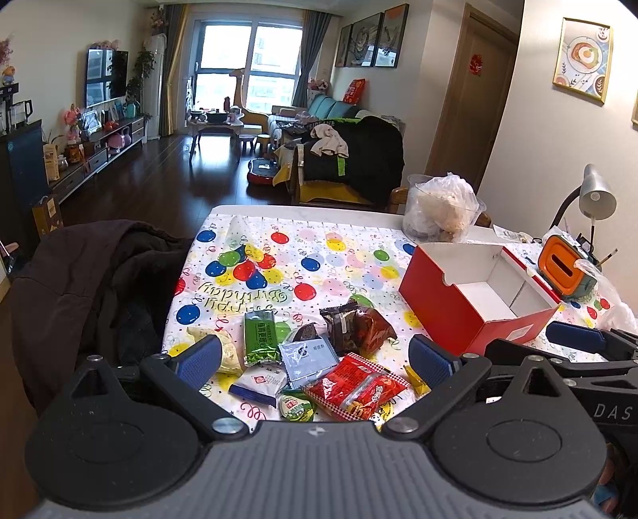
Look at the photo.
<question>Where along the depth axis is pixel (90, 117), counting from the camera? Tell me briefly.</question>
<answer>The camera sees pixel (90, 117) at a depth of 2.19 m.</answer>
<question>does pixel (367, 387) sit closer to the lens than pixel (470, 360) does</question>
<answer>No</answer>
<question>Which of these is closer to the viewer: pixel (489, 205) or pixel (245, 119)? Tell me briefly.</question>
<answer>From the camera's viewpoint, the closer of pixel (489, 205) and pixel (245, 119) is pixel (489, 205).</answer>
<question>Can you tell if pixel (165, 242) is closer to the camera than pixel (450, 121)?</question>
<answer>Yes</answer>
